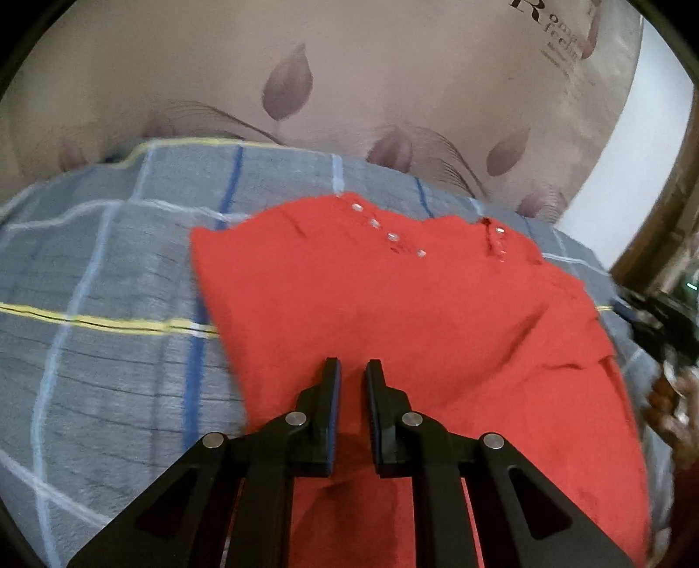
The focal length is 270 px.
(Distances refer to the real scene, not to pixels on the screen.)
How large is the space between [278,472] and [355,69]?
0.325 meters

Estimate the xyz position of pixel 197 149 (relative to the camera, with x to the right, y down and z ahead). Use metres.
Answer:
(-0.159, -0.152, 0.217)

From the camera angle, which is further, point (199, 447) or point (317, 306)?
point (317, 306)

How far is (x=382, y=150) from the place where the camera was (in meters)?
0.293

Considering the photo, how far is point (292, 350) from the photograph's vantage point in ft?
0.417

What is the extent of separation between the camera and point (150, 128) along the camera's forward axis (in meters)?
0.201

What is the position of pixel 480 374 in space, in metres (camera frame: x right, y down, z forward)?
(0.079, 0.047, 0.144)

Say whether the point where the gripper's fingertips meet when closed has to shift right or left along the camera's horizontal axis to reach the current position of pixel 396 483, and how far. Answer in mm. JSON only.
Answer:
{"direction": "right", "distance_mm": 22}

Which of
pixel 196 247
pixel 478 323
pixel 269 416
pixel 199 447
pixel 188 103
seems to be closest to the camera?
pixel 199 447

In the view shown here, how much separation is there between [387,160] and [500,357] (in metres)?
0.261

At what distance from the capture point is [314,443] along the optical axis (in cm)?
7.3

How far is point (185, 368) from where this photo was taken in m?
0.111

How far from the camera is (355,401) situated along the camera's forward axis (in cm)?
11.7

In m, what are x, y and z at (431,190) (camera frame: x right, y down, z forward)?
(0.102, -0.130, 0.308)

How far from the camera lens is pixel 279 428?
0.245ft

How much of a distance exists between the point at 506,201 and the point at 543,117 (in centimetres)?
15.8

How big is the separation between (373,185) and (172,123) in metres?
0.247

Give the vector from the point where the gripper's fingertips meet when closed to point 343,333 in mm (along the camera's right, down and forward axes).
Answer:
(-3, -15, 11)

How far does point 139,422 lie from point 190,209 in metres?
0.165

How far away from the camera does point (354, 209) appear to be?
0.227m

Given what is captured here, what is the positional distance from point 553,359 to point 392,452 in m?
0.197

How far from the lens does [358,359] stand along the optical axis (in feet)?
0.439

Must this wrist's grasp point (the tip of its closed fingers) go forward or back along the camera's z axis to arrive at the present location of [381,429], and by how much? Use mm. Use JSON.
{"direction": "back", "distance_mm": 51}

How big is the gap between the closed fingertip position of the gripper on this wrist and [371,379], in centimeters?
2.2

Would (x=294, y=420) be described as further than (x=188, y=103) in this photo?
No

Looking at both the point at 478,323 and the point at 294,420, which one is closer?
the point at 294,420

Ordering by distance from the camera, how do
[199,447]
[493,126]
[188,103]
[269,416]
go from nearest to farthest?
[199,447] → [269,416] → [188,103] → [493,126]
